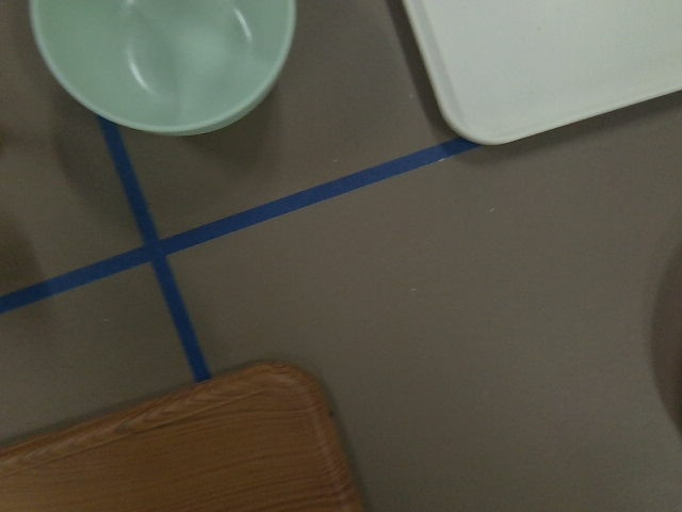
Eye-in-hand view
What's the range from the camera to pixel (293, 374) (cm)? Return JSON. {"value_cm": 29.7}
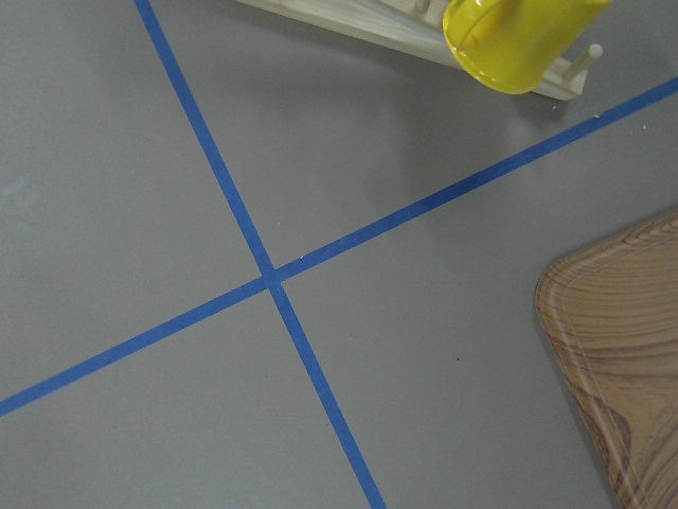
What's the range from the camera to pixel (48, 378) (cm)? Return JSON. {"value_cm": 35.5}
